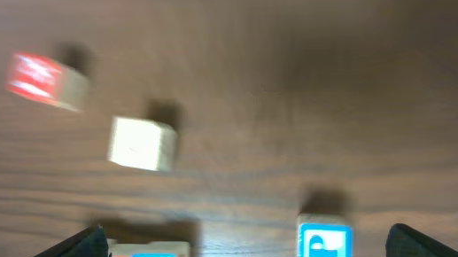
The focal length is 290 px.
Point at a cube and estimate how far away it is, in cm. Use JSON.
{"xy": [43, 81], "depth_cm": 21.6}
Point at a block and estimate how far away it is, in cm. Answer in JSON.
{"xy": [143, 138], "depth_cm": 20.1}
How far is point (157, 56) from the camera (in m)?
0.24
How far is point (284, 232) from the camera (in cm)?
21.2
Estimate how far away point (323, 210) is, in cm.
20.9
